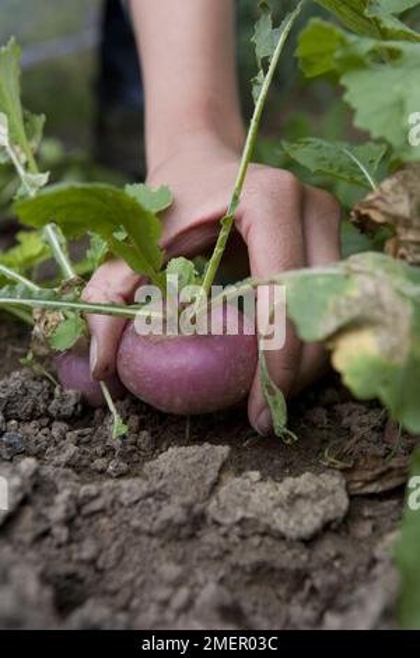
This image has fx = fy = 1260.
1. The clod of dirt at (282, 504): how long?
about 2 inches
2. What's the span of the turnip root at (189, 367) along its longest direction?
about 2 inches
